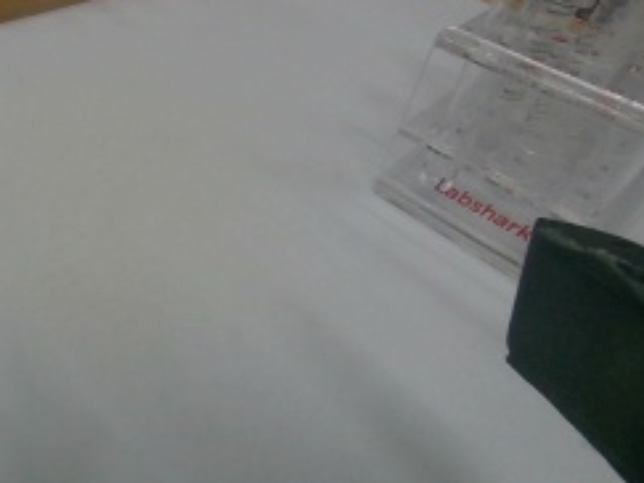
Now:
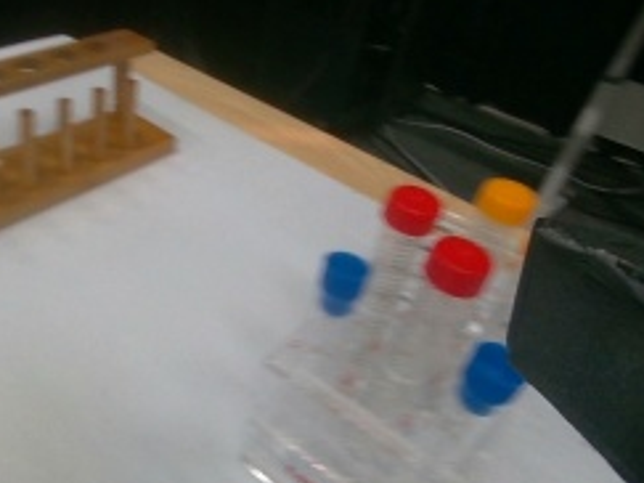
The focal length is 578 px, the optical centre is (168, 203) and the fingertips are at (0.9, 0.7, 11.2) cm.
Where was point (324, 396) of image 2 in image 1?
[520, 67]
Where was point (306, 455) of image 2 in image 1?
[466, 163]
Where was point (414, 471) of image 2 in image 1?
[629, 131]
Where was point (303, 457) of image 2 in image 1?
[461, 167]
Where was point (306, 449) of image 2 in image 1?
[467, 156]
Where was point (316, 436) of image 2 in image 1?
[486, 137]
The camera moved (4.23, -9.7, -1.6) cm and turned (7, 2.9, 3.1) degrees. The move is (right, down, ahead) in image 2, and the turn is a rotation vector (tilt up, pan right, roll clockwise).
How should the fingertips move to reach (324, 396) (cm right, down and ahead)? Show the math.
Match in image 1: (520, 67)
Lens distortion: small
With the camera's turn undone = (520, 67) rotated by (-7, -2.9, -3.1) degrees = (468, 126)
Shift in y = 126 - 396 = -270 px
Pixels from centre = 126 - 203 = -77 px
Depth = (focal length * move down - pixels from centre * move ahead) / shift = (578 * (-9.7) - (-77) * (-1.6)) / (-270) = (-5606.6 - 123.2) / (-270) = -5729.8 / (-270) = 21.2 cm
Right of the camera = (x - centre x) * depth / focal length = (324 - 168) * 21.2 / 578 = 5.7 cm
Down from the camera = (y - centre y) * depth / focal length = (396 - 203) * 21.2 / 578 = 7.1 cm
Offset = (right, down, depth) - fingertips = (5.7, 7.1, 21.2) - (0.9, 0.7, 11.2) = (4.8, 6.4, 10.0) cm
Would the fingertips close on that exact spot? no
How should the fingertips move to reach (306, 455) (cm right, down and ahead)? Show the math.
Match in image 1: (466, 163)
Lens distortion: small
With the camera's turn undone = (466, 163) rotated by (-7, -2.9, -3.1) degrees = (429, 219)
Shift in y = 219 - 455 = -236 px
Pixels from centre = 219 - 203 = 16 px
Depth = (focal length * move down - pixels from centre * move ahead) / shift = (578 * (-9.7) - 16 * (-1.6)) / (-236) = (-5606.6 - (-25.6)) / (-236) = -5581 / (-236) = 23.6 cm
Right of the camera = (x - centre x) * depth / focal length = (306 - 168) * 23.6 / 578 = 5.6 cm
Down from the camera = (y - centre y) * depth / focal length = (455 - 203) * 23.6 / 578 = 10.3 cm
Offset = (right, down, depth) - fingertips = (5.6, 10.3, 23.6) - (0.9, 0.7, 11.2) = (4.7, 9.6, 12.4) cm
Would the fingertips close on that exact spot? no
